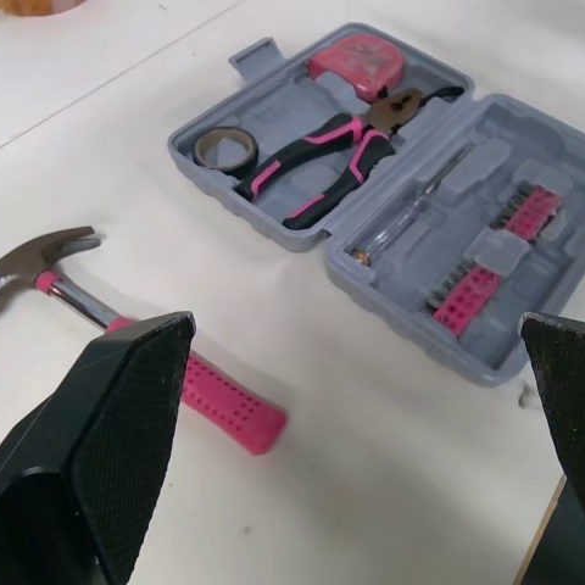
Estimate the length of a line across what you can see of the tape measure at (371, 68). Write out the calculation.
True size ≈ 6.2 cm
Edge pixels: (325, 47), (399, 81)
Size in the image = √((399 - 325)² + (81 - 47)²) = 81 px
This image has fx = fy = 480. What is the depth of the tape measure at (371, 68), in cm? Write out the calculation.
Distance = focal length × true size / size in the image = 480 × 6.2 / 81 = 36.7 cm
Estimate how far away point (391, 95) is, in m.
0.343
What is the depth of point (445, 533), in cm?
21.0
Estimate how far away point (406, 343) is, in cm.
25.5
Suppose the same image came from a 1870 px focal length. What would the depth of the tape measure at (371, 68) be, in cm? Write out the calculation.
Distance = focal length × true size / size in the image = 1870 × 6.2 / 81 = 143.1 cm
